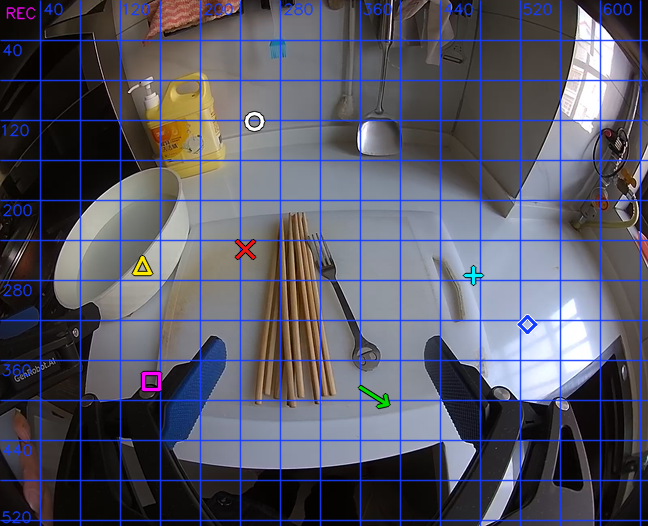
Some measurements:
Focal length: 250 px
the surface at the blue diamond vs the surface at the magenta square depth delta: 36 millimetres
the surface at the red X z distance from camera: 322 millimetres
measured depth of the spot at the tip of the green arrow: 218 millimetres
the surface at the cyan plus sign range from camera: 309 millimetres
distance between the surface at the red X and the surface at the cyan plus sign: 318 millimetres
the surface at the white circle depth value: 452 millimetres
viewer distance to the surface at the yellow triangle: 239 millimetres
